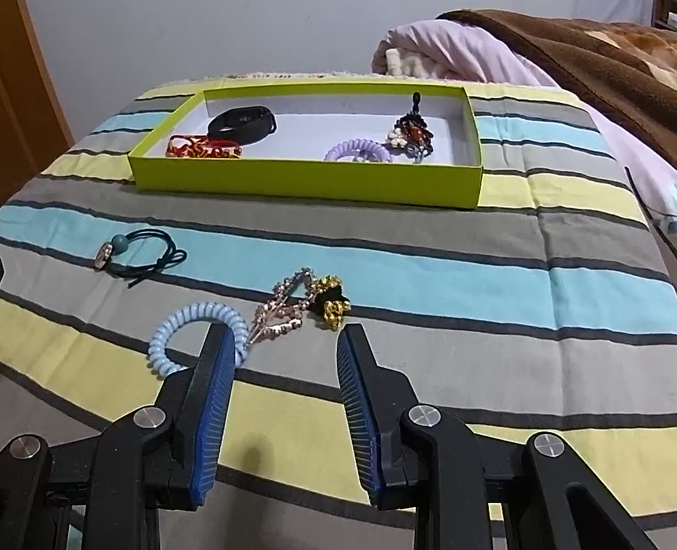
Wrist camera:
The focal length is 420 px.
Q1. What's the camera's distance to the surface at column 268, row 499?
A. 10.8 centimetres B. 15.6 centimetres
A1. B.

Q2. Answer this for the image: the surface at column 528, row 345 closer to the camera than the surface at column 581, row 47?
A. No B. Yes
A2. B.

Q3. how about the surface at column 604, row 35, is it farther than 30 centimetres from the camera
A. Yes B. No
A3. A.

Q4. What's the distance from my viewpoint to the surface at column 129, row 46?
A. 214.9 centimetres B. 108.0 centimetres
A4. B.

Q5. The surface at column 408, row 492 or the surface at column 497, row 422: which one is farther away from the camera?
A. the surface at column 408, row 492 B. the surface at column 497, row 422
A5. B.

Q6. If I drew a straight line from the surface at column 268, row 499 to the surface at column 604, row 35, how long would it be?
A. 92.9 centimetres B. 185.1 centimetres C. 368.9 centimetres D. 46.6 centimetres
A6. A.

